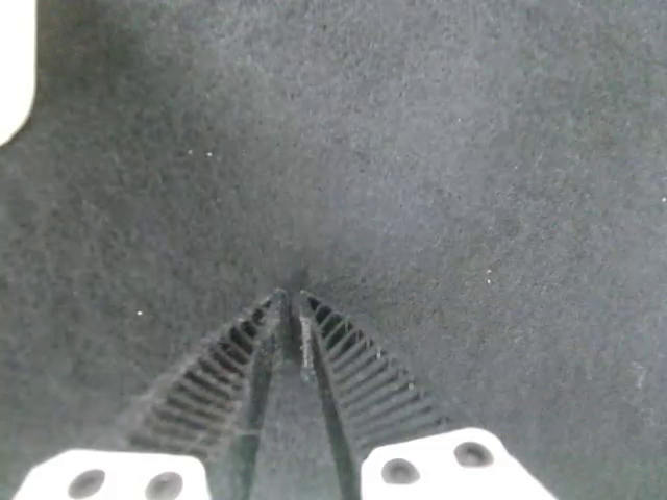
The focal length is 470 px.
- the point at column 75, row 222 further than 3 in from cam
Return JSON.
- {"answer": true}
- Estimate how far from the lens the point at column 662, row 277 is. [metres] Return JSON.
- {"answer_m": 0.134}
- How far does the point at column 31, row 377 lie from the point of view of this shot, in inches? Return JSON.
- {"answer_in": 4.7}
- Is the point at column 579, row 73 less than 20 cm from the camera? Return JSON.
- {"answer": true}
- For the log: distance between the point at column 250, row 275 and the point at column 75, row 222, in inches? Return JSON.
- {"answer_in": 1.8}
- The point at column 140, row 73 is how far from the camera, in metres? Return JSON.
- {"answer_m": 0.116}
